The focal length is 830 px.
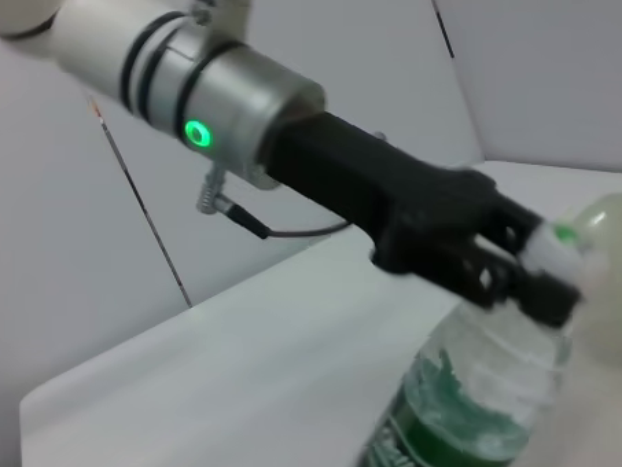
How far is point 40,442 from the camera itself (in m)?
0.745

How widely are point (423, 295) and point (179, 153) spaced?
1.126 feet

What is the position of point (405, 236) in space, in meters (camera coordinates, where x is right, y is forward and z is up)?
(0.041, 0.362, -0.002)

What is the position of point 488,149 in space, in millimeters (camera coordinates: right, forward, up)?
(214, 1005, 102)

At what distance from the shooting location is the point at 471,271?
14.03 inches

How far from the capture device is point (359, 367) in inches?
25.12

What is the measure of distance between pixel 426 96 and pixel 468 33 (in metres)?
0.095

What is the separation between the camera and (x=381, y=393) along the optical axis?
585 mm

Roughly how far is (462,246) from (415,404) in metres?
0.081

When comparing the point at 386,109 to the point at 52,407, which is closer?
the point at 52,407

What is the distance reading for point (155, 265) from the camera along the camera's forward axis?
92.9 centimetres

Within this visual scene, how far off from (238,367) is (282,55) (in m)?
0.375

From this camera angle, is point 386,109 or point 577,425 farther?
point 386,109

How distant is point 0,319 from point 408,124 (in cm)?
50.5

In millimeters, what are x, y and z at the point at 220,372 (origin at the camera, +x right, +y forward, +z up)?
(-80, 731, -122)

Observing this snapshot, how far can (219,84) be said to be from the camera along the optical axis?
407 mm

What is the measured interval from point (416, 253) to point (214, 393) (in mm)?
376

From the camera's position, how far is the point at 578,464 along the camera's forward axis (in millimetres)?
430

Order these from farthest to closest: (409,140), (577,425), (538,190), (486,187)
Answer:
1. (409,140)
2. (538,190)
3. (577,425)
4. (486,187)

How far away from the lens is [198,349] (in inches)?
31.82

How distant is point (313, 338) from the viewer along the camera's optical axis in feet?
2.374

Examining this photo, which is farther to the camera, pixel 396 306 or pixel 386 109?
pixel 386 109

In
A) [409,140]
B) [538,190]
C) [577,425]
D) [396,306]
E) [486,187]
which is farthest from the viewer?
[409,140]
